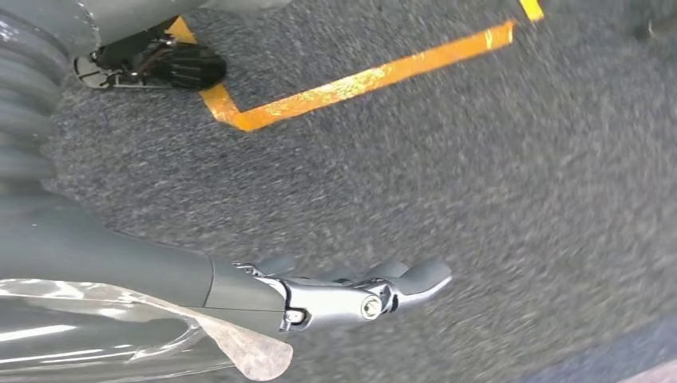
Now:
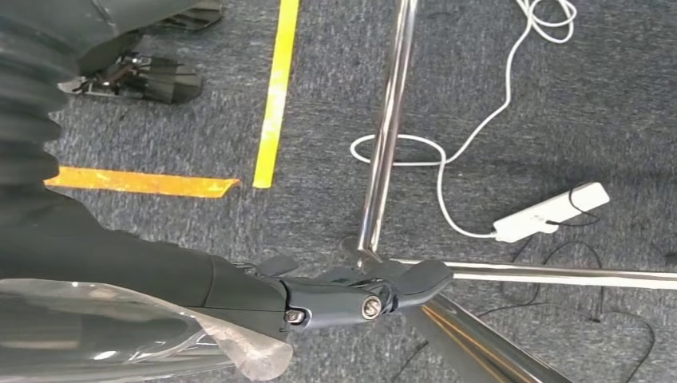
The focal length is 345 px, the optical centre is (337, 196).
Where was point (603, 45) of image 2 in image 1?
out of view
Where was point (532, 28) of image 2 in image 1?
out of view
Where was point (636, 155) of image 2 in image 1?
out of view
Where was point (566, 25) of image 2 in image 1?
out of view
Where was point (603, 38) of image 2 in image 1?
out of view
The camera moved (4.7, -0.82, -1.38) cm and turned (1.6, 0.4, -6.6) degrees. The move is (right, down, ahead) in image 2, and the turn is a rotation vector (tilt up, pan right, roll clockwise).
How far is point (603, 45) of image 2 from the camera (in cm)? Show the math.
Same point in image 1: out of view, so can't triangulate
Depth ≈ 43.7 cm
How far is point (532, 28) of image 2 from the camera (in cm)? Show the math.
Same point in image 1: out of view, so can't triangulate
Depth ≈ 43.3 cm
